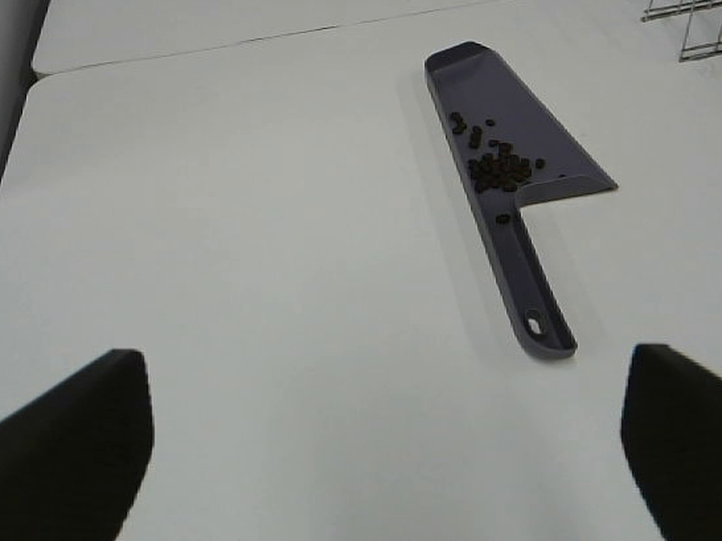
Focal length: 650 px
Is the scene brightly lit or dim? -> The scene is brightly lit, with a pale surface filling most of the view.
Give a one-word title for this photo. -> Scoop
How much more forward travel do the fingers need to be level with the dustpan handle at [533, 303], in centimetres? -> 29.0
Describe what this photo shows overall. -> A dark grey scoop with a handle, shaped like a small dustpan, lies on a plain white surface with some small dark pieces in it. Part of a wire rack shows in the top right corner, and black gripper fingers come in at the lower left and right edges.
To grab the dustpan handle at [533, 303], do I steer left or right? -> right
